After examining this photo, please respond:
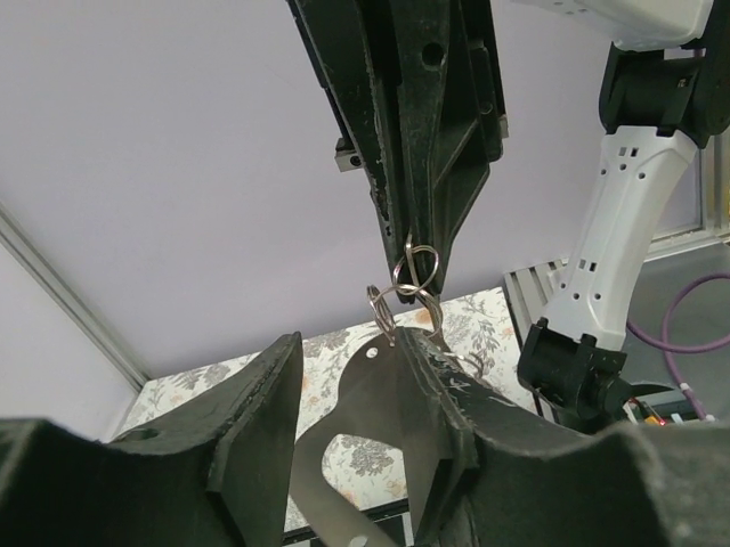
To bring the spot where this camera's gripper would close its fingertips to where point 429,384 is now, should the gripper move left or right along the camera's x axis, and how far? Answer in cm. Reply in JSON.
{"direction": "right", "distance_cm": 1.9}

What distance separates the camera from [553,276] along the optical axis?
29.37 inches

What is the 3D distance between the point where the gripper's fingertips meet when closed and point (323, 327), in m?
0.732

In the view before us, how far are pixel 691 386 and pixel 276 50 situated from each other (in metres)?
0.619

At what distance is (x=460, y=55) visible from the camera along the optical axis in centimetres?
18.0

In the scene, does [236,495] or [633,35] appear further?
[633,35]

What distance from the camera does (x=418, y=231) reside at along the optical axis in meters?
0.164

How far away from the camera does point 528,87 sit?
0.629 metres

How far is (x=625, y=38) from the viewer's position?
38.8 centimetres

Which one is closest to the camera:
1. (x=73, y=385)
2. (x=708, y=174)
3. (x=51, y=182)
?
(x=708, y=174)

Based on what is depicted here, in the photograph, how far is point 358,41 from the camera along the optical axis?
0.165 meters

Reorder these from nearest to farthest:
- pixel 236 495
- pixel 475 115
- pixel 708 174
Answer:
pixel 236 495 < pixel 475 115 < pixel 708 174

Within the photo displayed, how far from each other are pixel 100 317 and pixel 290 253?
398 millimetres

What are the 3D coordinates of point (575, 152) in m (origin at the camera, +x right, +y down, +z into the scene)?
(0.287, -0.166, 0.677)

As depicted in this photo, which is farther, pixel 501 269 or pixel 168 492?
pixel 501 269

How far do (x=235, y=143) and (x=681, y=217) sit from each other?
64.1cm

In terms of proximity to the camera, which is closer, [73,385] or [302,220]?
[302,220]

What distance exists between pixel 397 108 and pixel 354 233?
59.6 cm

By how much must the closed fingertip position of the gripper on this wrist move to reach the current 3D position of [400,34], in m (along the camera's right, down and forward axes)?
(0.018, -0.098, 0.010)

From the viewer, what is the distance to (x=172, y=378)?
925mm

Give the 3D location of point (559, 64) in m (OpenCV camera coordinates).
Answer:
(0.241, -0.260, 0.613)

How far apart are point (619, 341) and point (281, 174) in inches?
19.28

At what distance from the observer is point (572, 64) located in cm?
61.3

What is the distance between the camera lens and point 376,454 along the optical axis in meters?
0.610

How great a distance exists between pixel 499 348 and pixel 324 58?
0.573m

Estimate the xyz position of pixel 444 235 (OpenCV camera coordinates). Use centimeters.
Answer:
(2.9, -1.4, 18.3)

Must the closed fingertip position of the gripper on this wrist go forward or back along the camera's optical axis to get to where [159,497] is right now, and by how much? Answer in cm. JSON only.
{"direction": "back", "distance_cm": 10.1}
